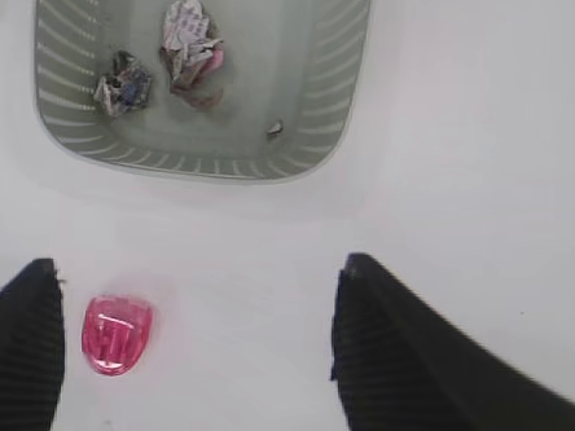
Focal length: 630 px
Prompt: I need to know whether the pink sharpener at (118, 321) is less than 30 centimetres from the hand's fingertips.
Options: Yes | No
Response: Yes

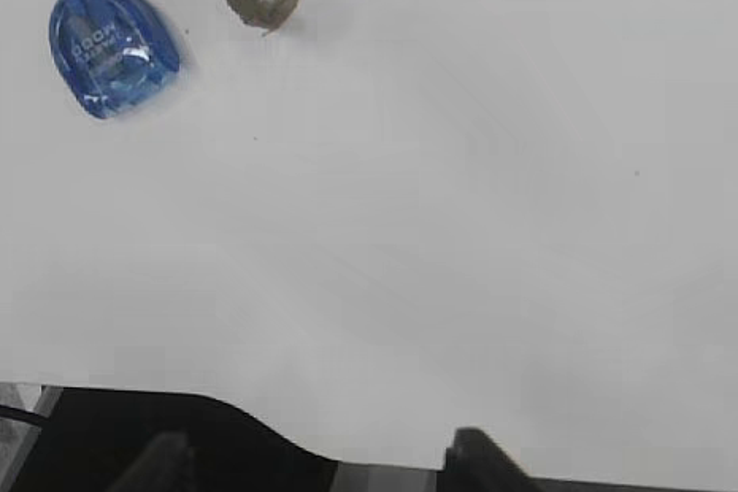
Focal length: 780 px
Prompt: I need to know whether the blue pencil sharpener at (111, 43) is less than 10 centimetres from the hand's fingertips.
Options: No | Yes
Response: No

